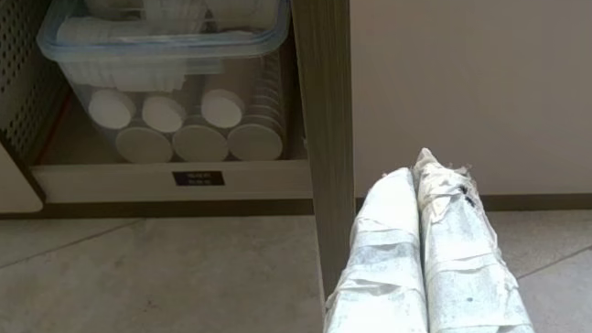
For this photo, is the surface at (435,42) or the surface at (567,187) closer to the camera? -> surface at (435,42)
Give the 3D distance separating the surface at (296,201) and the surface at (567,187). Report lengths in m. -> 0.414
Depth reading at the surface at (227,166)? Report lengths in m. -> 0.861
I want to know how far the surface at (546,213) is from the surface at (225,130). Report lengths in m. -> 0.512
